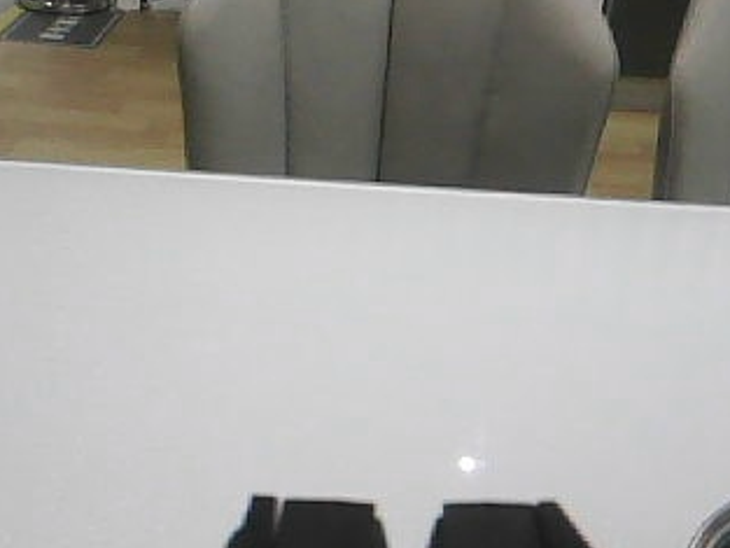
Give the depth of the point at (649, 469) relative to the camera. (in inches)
Approximately 23.3 in.
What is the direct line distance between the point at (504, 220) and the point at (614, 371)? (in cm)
Approximately 20.9 cm.
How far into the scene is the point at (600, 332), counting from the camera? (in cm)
Looks like 71.6 cm.
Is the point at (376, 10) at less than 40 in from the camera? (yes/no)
No.
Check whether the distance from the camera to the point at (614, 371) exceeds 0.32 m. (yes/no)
Yes.
